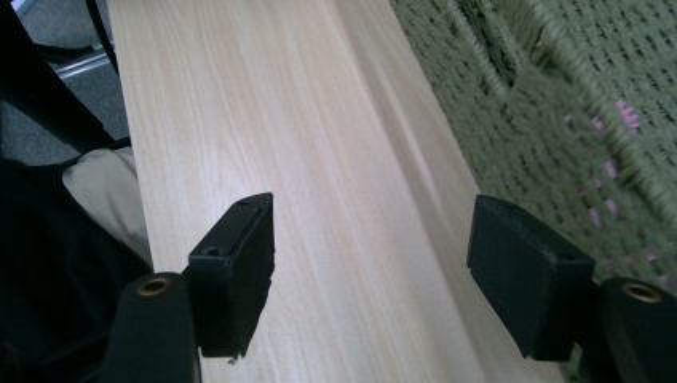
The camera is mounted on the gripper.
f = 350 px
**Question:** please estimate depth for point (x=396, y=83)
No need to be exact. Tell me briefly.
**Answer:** 26cm from the camera.

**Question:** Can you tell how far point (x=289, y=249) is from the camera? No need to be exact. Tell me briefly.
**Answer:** About 23cm.

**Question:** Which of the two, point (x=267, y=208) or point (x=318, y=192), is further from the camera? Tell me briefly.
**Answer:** Point (x=318, y=192).

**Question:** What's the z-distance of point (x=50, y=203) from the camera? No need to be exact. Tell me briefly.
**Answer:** Roughly 34cm.

